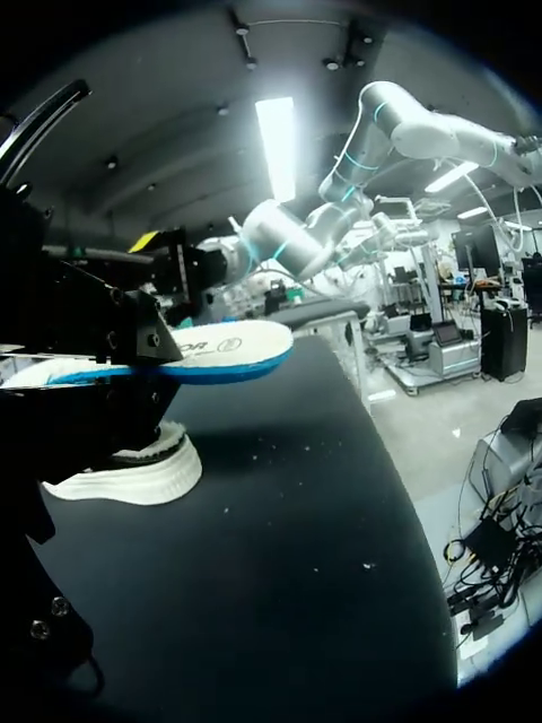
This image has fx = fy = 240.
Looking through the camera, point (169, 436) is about 19 cm away.
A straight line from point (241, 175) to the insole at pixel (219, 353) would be 399 cm long.
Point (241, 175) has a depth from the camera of 277 cm.
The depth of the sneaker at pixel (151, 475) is 17 cm.
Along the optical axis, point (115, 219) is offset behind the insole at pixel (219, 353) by 253 cm.
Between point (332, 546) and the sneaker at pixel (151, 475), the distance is 15 cm.
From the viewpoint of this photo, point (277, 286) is 499 cm away.
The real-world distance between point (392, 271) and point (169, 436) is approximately 377 cm.
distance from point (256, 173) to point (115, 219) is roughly 232 cm
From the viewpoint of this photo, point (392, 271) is 300 cm away.
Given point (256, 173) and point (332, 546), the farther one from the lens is point (256, 173).
